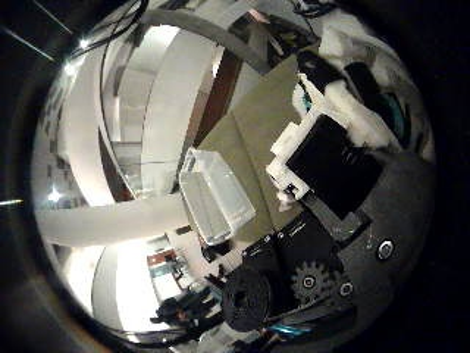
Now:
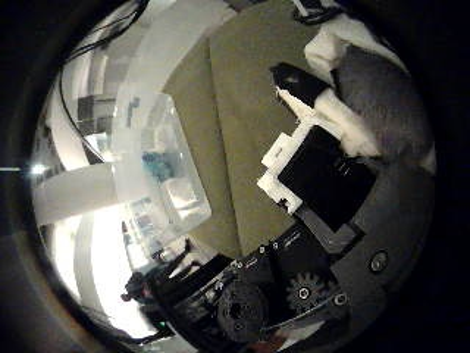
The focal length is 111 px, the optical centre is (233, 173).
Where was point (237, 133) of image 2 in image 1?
[262, 172]
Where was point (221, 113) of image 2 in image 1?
[253, 164]
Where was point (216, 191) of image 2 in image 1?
[256, 200]
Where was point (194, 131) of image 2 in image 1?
[239, 173]
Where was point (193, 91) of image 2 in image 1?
[233, 151]
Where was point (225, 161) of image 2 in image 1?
[259, 184]
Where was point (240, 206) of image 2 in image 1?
[270, 204]
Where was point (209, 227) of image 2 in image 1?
[253, 224]
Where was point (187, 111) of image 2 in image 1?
[232, 162]
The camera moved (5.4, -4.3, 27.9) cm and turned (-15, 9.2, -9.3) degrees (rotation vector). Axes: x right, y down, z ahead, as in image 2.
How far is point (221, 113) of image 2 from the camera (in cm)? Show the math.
Match in image 1: (253, 164)
Lens distortion: too large to triangulate
Depth ≈ 20.9 cm
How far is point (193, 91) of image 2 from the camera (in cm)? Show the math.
Match in image 1: (233, 151)
Lens distortion: too large to triangulate
Depth ≈ 25.2 cm
